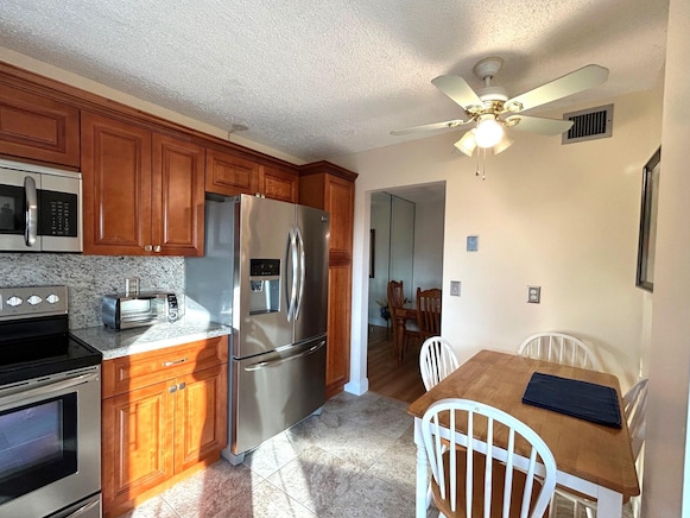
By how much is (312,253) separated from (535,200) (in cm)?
174

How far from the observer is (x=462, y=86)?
1.37 metres

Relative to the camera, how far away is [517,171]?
2.37m

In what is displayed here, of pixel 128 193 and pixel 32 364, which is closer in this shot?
pixel 32 364

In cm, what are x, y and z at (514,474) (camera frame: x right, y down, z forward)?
(77, 98, 138)

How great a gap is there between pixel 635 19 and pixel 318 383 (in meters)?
2.93

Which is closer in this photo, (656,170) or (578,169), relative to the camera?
(656,170)

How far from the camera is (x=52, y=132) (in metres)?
1.58

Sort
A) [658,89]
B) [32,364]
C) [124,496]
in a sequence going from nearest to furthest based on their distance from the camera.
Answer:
[32,364]
[124,496]
[658,89]

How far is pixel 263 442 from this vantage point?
7.33ft

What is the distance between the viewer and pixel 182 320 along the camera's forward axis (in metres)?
2.29

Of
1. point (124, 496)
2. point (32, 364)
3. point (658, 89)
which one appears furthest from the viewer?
point (658, 89)

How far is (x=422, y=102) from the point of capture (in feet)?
7.14

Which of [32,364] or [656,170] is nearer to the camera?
[32,364]

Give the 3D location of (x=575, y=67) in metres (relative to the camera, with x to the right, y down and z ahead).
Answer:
(1.27, -1.06, 1.76)

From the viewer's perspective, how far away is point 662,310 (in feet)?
2.87

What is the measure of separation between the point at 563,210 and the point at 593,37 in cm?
105

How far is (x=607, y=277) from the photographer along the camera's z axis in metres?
2.06

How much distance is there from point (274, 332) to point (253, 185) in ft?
4.01

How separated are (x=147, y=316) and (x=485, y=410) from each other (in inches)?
81.3

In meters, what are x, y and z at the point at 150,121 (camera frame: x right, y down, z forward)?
(-1.22, -0.85, 1.92)

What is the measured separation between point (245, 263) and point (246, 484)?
140 centimetres

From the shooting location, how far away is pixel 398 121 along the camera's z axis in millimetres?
2495
